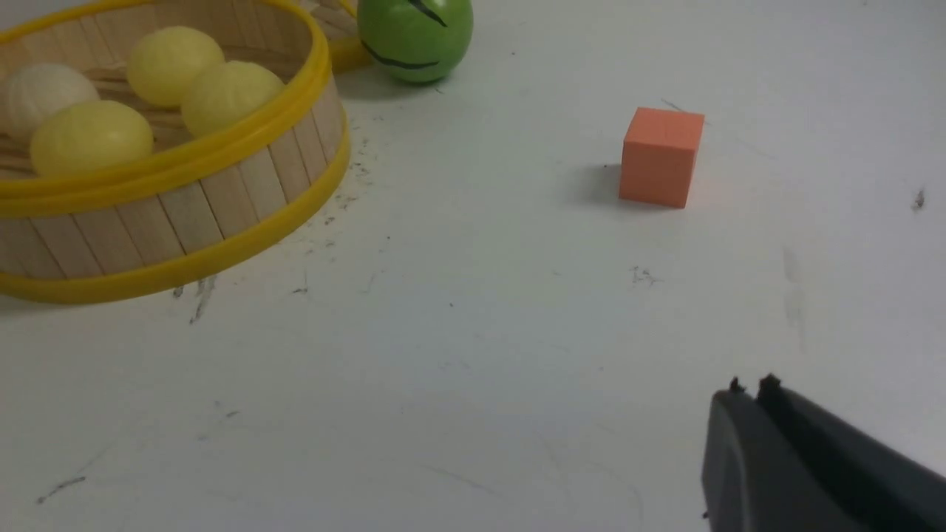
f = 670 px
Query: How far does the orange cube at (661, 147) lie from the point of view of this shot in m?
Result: 0.322
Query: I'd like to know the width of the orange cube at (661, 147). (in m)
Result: 0.034
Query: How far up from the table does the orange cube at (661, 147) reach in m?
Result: 0.037
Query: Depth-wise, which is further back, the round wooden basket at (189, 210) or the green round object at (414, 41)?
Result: green round object
